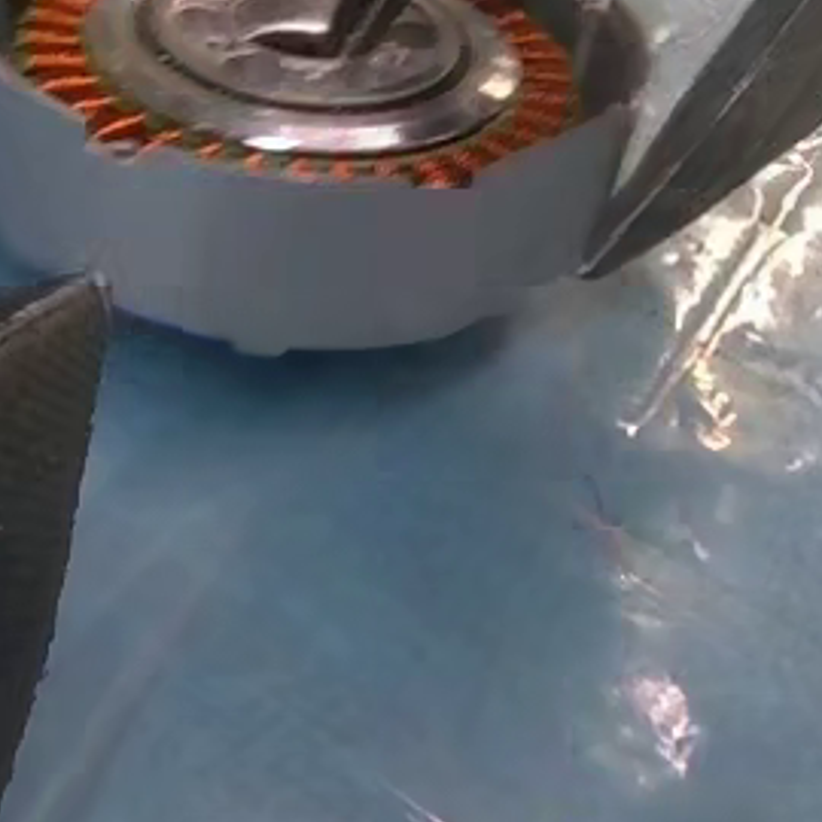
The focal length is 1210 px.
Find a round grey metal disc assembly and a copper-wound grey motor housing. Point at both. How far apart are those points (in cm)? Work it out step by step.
Round grey metal disc assembly: pixel (205, 41), depth ≈ 15.3 cm
Copper-wound grey motor housing: pixel (251, 260), depth ≈ 12.8 cm
Difference in the image plane ≈ 2.9 cm
Depth difference = 15.3 - 12.8 = 2.5 cm
Distance = √(difference in the image plane² + depth difference²) = √(2.9² + 2.5²) = 3.8 cm
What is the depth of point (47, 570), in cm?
8.7
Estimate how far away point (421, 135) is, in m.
0.145
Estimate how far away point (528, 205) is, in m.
0.140
